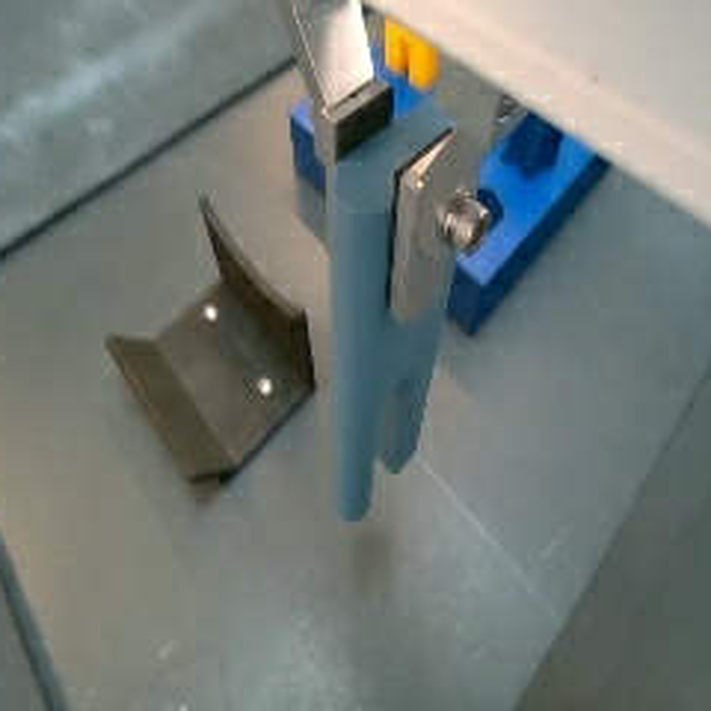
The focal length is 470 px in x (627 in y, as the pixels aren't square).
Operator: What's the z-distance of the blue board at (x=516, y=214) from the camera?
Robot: About 37.2 cm from the camera.
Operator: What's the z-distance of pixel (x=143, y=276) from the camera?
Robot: About 42.0 cm from the camera.
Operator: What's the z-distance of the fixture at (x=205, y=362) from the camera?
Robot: About 37.0 cm from the camera.
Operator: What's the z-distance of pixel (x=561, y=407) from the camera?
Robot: About 35.4 cm from the camera.
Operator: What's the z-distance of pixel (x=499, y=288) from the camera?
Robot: About 37.6 cm from the camera.
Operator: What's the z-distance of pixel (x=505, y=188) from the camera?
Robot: About 38.6 cm from the camera.
